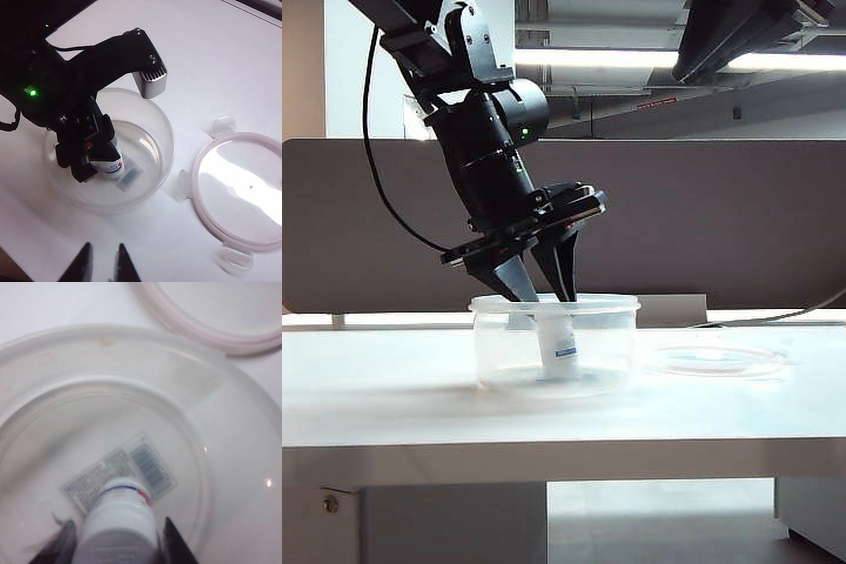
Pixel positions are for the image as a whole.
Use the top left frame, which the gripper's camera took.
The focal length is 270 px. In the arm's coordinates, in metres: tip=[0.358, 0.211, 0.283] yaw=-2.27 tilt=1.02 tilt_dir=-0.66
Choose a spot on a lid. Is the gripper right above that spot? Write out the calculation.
Lid: pixel (253, 197)
Where the gripper would land: (135, 266)
Gap right in the picture ≈ 0.151 m
Gap up in the picture ≈ 0.084 m
Picture right, in the arm's axes = (cos(yaw), sin(yaw)) = (cos(-2.27), sin(-2.27)) = (-0.644, -0.765)
Picture up, in the arm's axes = (-sin(yaw), cos(yaw)) = (0.765, -0.644)
Move = gap right * picture right + gap up * picture up = 0.151 * (-0.644, -0.765) + 0.084 * (0.765, -0.644) = (-0.033, -0.170) m
Goal = tip + move = (0.358, 0.211) + (-0.033, -0.170) = (0.325, 0.041) m
Length of the move = sqrt((-0.033)^2 + (-0.170)^2) = 0.173 m
Lined up (within 0.02 m)? 0.173 >= 0.02, so no
